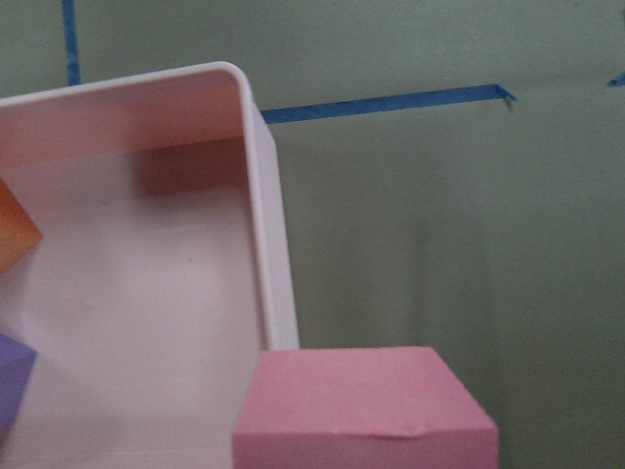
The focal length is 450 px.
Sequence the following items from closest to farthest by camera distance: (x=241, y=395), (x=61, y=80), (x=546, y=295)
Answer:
1. (x=546, y=295)
2. (x=241, y=395)
3. (x=61, y=80)

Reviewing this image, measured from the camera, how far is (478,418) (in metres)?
0.089

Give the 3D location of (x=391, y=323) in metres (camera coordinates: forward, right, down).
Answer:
(0.315, 0.054, 0.063)

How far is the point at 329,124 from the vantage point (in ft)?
1.056

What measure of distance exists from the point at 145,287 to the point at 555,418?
29.9 cm

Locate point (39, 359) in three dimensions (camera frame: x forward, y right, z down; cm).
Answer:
(34.6, -21.1, 9.7)

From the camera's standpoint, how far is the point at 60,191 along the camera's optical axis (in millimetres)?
346

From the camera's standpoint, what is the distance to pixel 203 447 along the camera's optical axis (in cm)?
32.9

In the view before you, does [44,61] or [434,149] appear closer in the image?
[434,149]

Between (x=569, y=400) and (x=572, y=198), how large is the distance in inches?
5.27

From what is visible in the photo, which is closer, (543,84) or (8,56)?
(543,84)

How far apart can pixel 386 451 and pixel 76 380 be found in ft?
1.079

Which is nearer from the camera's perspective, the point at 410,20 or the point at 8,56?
the point at 410,20

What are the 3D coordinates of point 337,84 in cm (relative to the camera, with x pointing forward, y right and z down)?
(32.2, 1.7, -10.6)

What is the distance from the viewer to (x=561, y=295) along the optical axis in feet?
0.987

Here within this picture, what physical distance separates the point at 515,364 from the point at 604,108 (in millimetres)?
181

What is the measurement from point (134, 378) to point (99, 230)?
0.114 meters

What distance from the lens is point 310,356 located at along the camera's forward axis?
12.2cm

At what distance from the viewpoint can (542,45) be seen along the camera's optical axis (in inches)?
11.98

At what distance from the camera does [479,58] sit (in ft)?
1.015

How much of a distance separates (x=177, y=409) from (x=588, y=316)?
0.964 ft

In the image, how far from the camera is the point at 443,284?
1.019 feet

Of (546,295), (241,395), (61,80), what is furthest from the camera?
(61,80)
